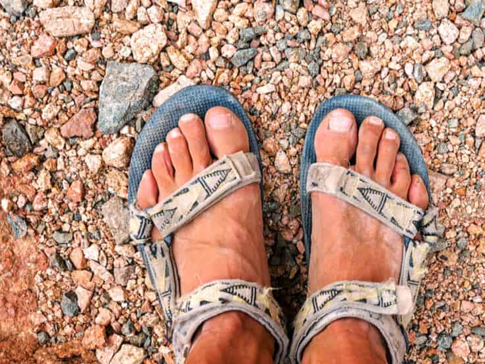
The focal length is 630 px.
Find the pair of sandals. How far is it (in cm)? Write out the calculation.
Pixel: (261, 299)
Edges: (131, 164), (412, 312)
Span in pixels = sqrt((412 - 131)^2 + (312 - 164)^2) = 318 px
Actual span ≈ 25.1 cm
Depth = focal length * actual span / span in pixels = 630 * 25.1 / 318 = 49.7 cm
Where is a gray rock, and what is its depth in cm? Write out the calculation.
Pixel: (125, 93)
Edges: (100, 131), (143, 64)
Span in pixels = sqrt((143 - 100)^2 + (131 - 64)^2) = 80 px
Actual span ≈ 6.3 cm
Depth = focal length * actual span / span in pixels = 630 * 6.3 / 80 = 49.6 cm
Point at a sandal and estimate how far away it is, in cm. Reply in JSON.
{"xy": [185, 213], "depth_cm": 50.1}
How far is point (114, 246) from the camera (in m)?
0.505
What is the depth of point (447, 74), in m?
0.496
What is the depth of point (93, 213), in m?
0.503
